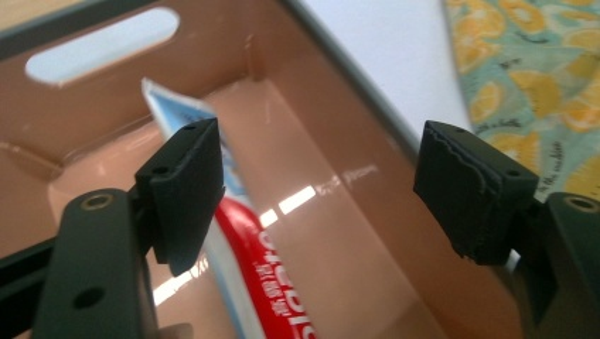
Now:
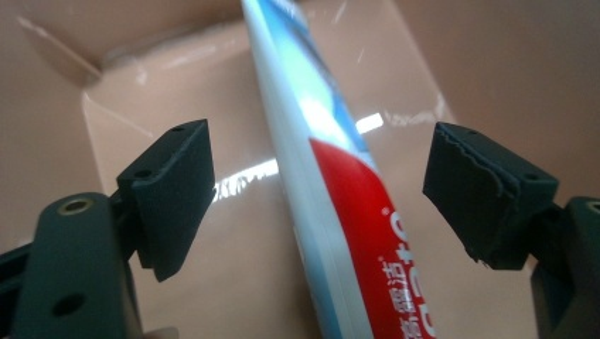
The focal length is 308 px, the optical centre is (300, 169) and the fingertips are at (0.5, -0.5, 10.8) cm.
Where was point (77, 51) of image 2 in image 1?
[43, 157]
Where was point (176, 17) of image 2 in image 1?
[118, 118]
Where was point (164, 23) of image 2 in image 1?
[109, 124]
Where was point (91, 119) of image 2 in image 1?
[55, 203]
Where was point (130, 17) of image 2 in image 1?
[82, 126]
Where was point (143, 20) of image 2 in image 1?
[92, 126]
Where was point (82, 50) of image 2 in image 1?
[47, 155]
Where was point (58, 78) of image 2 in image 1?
[29, 178]
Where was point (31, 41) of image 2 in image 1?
[9, 157]
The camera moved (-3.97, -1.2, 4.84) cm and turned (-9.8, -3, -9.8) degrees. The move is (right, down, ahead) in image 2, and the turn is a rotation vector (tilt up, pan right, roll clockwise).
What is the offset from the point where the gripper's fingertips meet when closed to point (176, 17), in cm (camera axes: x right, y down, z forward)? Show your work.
Same point in image 1: (118, 118)
Lens distortion: small
With the camera's turn undone = (118, 118) rotated by (9.8, 3, 9.8) degrees = (146, 34)
Shift in x = 146 - 176 = -30 px
Pixels from centre = 146 - 300 = -154 px
Depth = (focal length × move right - pixels from centre × move ahead) / shift = (308 × (-3.97) - (-154) × 4.84) / (-30) = (-1222.76 - (-745.36)) / (-30) = -477.4 / (-30) = 15.9 cm
Right of the camera = (x - centre x) × depth / focal length = (176 - 300) × 15.9 / 308 = -6.4 cm
Down from the camera = (y - centre y) × depth / focal length = (17 - 169) × 15.9 / 308 = -7.8 cm
Offset = (right, down, depth) - fingertips = (-6.4, -7.8, 15.9) - (0.5, -0.5, 10.8) = (-6.9, -7.3, 5.1) cm
Is that point where the fingertips would close? no
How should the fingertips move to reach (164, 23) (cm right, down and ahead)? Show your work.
Same point in image 1: (109, 124)
Lens distortion: small
With the camera's turn undone = (109, 124) rotated by (9.8, 3, 9.8) degrees = (137, 39)
Shift in x = 137 - 164 = -27 px
Pixels from centre = 137 - 300 = -163 px
Depth = (focal length × move right - pixels from centre × move ahead) / shift = (308 × (-3.97) - (-163) × 4.84) / (-27) = (-1222.76 - (-788.92)) / (-27) = -433.84 / (-27) = 16.1 cm
Right of the camera = (x - centre x) × depth / focal length = (164 - 300) × 16.1 / 308 = -7.1 cm
Down from the camera = (y - centre y) × depth / focal length = (23 - 169) × 16.1 / 308 = -7.6 cm
Offset = (right, down, depth) - fingertips = (-7.1, -7.6, 16.1) - (0.5, -0.5, 10.8) = (-7.6, -7.1, 5.3) cm
Is that point where the fingertips would close? no
